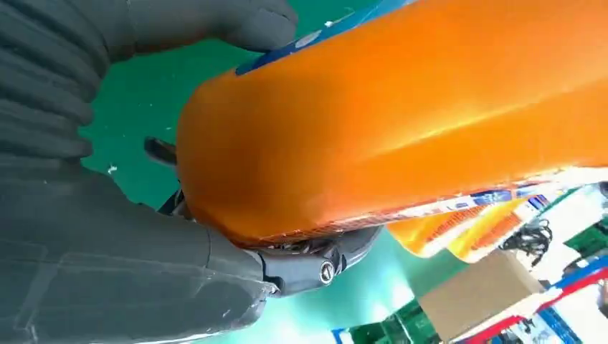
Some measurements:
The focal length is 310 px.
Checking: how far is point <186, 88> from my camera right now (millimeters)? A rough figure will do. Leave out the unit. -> 171
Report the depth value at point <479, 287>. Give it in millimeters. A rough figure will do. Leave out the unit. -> 647
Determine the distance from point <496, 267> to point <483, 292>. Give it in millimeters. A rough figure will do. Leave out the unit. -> 59
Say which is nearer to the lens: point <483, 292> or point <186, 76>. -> point <186, 76>
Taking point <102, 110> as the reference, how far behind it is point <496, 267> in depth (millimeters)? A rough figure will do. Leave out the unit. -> 475
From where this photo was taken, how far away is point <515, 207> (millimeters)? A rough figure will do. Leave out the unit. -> 321
